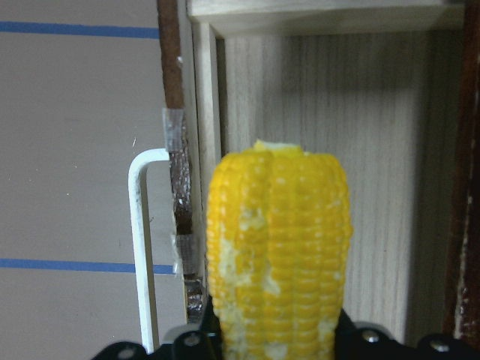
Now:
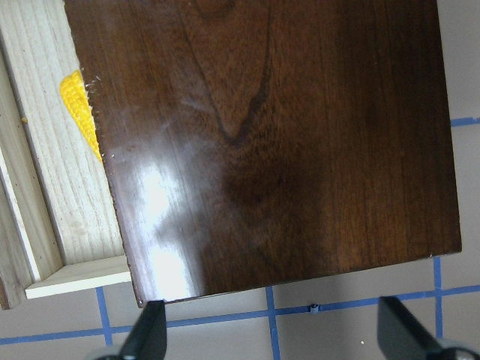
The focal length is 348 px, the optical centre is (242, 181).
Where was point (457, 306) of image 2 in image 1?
out of view
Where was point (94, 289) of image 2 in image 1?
out of view
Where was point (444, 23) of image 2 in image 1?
out of view
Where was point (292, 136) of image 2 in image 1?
out of view
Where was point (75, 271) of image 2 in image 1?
out of view
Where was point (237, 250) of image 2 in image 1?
out of view
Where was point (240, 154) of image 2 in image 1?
out of view
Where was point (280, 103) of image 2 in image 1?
out of view
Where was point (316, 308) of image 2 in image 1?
out of view
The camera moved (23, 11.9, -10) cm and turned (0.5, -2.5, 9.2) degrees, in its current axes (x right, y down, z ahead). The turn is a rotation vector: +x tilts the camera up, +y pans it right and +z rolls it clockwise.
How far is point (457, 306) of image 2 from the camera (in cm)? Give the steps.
In image 1: out of view, so can't triangulate
Depth by eye ≈ 51.2 cm
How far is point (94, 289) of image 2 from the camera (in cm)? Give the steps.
In image 1: out of view, so can't triangulate
Depth by eye ≈ 50.2 cm
